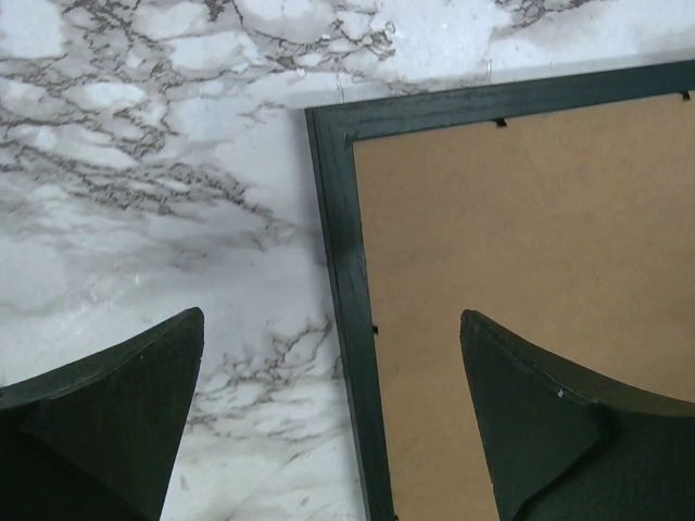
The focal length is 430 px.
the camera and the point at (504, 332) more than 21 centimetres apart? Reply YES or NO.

NO.

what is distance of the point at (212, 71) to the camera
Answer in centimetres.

16.7 centimetres.

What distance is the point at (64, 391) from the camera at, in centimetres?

7.9 centimetres.

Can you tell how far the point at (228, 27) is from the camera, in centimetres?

16.4 centimetres.

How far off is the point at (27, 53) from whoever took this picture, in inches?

5.9 inches.

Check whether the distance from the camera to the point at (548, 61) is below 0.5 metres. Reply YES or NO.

YES.

